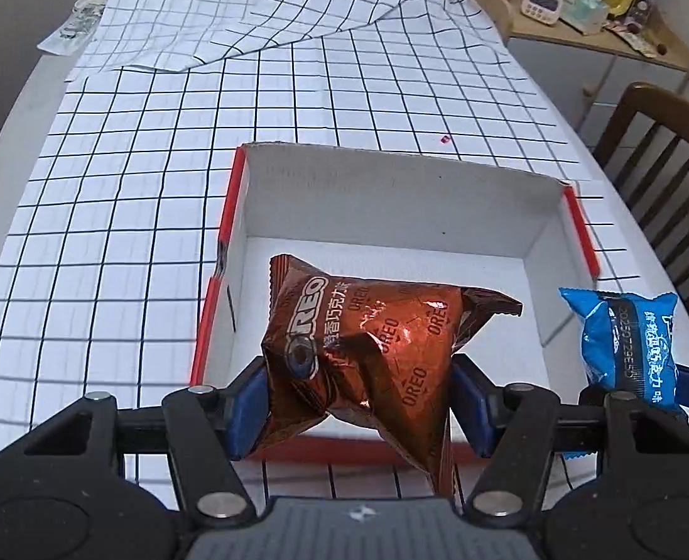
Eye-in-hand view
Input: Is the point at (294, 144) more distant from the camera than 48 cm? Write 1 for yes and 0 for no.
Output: 0
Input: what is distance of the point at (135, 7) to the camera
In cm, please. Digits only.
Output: 63.6
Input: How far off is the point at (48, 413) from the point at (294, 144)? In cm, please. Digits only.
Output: 29.6
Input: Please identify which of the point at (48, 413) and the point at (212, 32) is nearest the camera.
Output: point at (48, 413)
